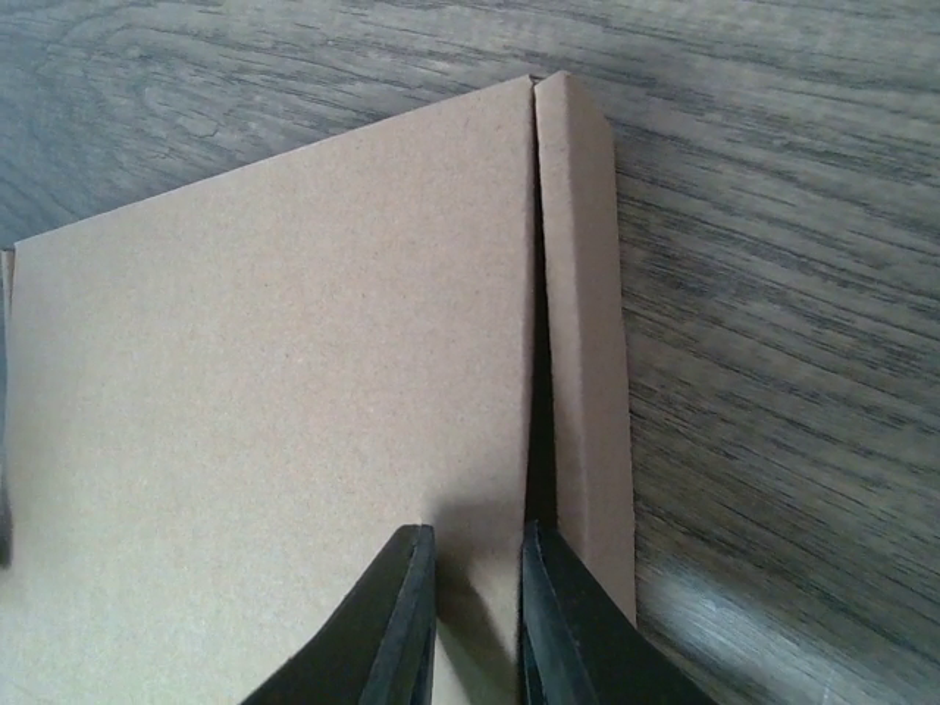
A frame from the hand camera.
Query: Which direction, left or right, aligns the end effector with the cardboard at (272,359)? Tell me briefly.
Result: The cardboard at (272,359)? left.
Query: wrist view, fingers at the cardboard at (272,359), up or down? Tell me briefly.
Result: Direction: up.
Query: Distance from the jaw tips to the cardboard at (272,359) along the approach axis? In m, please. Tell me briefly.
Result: Close to 0.04 m.
